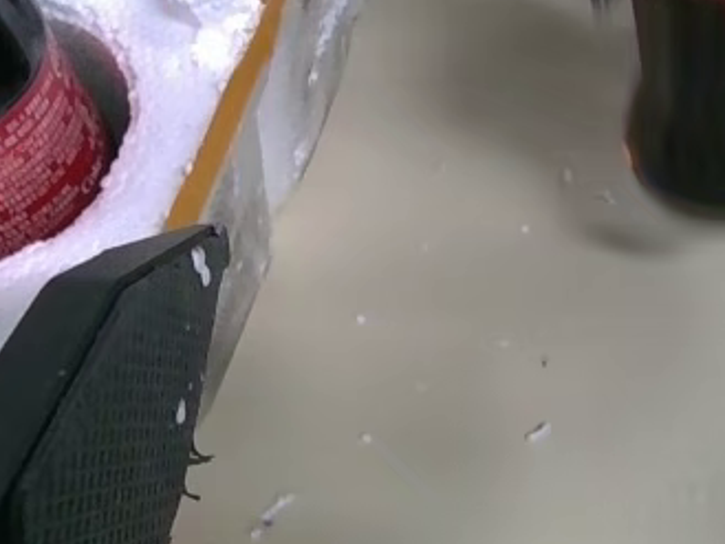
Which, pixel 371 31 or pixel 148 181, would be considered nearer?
pixel 148 181

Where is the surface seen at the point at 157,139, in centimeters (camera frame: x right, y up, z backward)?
(-3.3, 2.2, -14.5)

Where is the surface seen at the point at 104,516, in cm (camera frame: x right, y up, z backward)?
(-2.0, -1.9, -7.2)

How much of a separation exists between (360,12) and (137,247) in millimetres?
198

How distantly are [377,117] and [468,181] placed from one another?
0.034 metres

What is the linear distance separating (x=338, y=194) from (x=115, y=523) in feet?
0.570

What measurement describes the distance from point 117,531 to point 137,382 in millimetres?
12

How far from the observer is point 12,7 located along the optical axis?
0.436 ft

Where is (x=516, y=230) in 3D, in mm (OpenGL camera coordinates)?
(42, 12, -237)

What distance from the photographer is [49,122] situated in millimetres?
142

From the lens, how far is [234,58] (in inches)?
5.90

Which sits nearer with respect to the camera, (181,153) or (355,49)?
(181,153)

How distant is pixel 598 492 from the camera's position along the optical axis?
20.3cm

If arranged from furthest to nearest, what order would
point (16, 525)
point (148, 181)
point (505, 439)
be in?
point (505, 439)
point (148, 181)
point (16, 525)

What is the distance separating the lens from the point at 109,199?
14.0 centimetres

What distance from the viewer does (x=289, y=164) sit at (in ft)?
0.780

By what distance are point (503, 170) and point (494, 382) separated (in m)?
0.063

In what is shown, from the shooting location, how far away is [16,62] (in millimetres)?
134

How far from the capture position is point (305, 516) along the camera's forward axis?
7.93 inches

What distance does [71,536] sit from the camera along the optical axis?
0.067 m

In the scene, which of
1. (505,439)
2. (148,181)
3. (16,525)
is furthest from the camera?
(505,439)

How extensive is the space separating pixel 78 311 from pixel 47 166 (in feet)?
0.252
